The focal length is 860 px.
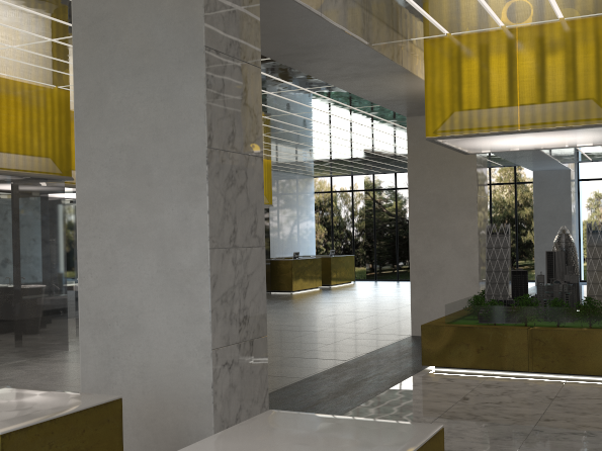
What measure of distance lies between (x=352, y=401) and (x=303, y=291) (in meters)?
26.8

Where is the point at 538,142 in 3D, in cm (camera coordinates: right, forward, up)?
(433, 1705, 154)

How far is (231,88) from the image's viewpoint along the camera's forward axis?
29.7ft

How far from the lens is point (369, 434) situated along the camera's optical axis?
5777 mm

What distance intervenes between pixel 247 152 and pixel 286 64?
5615 millimetres

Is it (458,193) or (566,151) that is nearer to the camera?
(458,193)

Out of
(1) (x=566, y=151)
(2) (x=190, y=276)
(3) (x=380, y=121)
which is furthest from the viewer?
(1) (x=566, y=151)

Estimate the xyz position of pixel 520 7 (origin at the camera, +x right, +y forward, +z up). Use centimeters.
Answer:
(328, 1397, 332)

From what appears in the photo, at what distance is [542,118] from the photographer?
15095mm

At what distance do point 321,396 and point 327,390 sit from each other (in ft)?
1.82

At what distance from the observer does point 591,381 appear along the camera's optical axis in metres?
15.1

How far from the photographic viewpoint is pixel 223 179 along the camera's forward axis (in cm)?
882

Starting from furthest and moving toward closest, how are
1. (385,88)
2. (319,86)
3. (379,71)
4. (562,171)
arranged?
(562,171) > (319,86) > (385,88) > (379,71)

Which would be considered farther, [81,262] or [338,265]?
[338,265]

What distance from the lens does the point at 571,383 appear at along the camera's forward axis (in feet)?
48.7

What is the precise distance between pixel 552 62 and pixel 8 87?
402 inches

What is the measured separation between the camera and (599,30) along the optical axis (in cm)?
1480

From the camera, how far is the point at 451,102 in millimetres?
15622

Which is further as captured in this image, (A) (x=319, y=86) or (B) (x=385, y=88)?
(A) (x=319, y=86)

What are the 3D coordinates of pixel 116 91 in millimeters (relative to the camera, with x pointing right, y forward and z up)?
(-1924, 8905, 1409)

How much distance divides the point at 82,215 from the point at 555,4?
340 inches

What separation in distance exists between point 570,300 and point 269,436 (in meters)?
12.5

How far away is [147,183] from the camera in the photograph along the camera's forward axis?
8.76 meters
